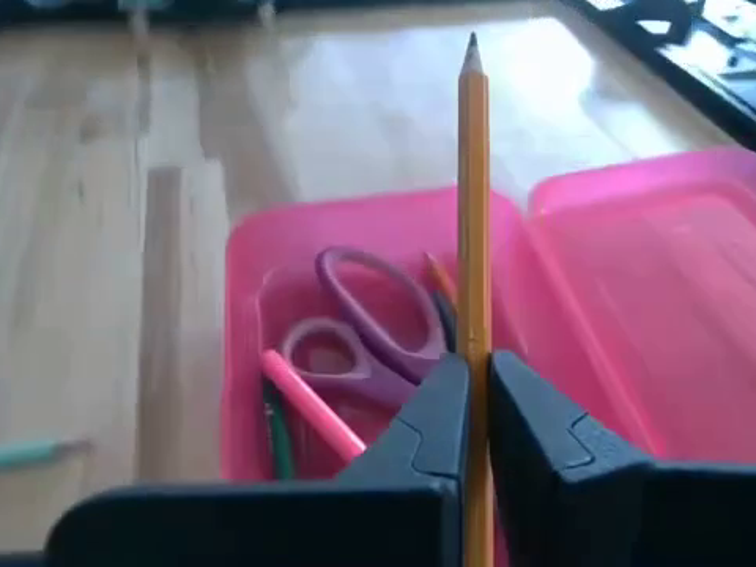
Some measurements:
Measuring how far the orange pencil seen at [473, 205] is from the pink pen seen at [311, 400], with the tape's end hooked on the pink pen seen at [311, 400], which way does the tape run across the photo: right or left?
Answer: right
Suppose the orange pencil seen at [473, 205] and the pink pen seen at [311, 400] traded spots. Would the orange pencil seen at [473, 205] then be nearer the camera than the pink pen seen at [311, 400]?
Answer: no
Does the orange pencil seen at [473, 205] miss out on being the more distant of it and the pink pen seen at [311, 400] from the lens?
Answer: yes
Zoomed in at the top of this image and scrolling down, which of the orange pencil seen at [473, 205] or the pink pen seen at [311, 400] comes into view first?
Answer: the orange pencil
